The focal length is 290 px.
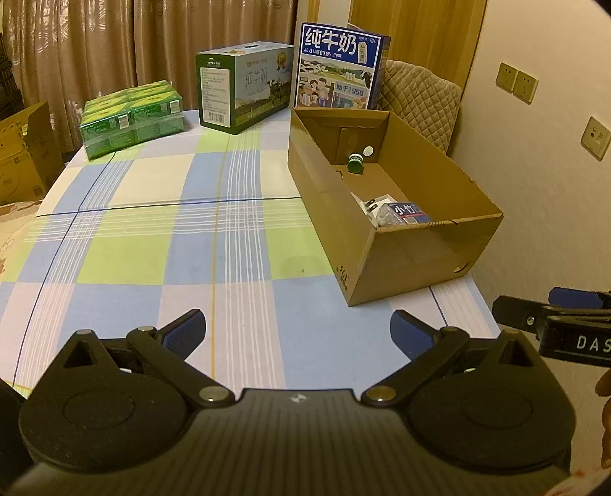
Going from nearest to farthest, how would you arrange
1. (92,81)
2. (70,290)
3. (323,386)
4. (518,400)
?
(518,400) → (323,386) → (70,290) → (92,81)

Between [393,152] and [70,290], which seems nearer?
[70,290]

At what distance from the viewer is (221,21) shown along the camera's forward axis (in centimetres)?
113.1

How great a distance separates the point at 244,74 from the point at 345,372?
2.034ft

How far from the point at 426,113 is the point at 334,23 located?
0.429 meters

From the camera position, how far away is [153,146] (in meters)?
0.590

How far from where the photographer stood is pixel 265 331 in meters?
0.316

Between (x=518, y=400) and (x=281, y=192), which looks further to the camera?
(x=281, y=192)

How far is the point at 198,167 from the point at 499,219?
537 millimetres

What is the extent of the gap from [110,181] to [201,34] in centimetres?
120.3

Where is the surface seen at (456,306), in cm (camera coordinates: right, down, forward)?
(22.5, 9.1, 35.4)

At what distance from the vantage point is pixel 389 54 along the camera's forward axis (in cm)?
71.0

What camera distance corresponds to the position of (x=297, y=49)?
67.3 cm

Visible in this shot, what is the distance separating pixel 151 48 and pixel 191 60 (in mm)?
254

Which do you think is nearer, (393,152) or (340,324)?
(340,324)

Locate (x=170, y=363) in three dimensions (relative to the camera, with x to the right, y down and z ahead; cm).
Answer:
(-3.7, 3.5, 7.1)

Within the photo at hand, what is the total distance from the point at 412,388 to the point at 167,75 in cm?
170.7

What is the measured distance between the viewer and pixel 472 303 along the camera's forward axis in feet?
1.178

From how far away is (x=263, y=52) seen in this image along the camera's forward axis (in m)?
0.578

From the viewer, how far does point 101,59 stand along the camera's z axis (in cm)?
106.6

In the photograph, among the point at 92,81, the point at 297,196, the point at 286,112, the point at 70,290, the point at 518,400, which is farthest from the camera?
the point at 92,81

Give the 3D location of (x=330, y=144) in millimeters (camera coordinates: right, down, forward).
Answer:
(64, -196, 544)

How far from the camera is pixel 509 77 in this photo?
60.9cm
